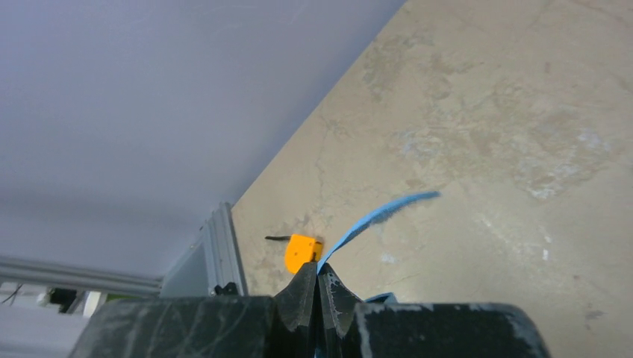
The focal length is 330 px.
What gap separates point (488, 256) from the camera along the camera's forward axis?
311 millimetres

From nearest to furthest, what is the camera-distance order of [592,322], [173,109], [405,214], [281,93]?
[592,322] → [405,214] → [173,109] → [281,93]

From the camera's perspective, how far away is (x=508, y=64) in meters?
0.365

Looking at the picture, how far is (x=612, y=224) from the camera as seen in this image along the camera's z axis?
0.839ft

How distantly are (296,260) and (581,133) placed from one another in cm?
35.9

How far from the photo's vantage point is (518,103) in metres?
0.342

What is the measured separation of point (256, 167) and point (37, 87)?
0.364 metres

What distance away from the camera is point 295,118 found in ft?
2.073

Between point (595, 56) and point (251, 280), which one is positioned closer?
point (595, 56)

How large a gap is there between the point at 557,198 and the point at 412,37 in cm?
31.8

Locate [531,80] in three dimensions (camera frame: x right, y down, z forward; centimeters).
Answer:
(22.3, -10.9, 34.1)

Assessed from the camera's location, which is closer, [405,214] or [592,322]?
[592,322]

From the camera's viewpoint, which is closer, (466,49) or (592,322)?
(592,322)

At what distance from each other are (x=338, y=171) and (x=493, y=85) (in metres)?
0.236

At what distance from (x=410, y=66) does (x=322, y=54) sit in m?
0.169

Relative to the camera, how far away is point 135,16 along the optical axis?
1.450 feet

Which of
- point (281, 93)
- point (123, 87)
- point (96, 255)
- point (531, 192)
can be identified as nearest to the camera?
point (531, 192)

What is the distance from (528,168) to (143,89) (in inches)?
21.17

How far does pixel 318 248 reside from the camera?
461 millimetres

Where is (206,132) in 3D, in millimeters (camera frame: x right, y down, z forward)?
(-212, -93, 592)

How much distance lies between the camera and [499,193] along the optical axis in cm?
32.4

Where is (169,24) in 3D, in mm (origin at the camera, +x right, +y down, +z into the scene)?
(-220, -228, 463)

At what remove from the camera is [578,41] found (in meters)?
0.322
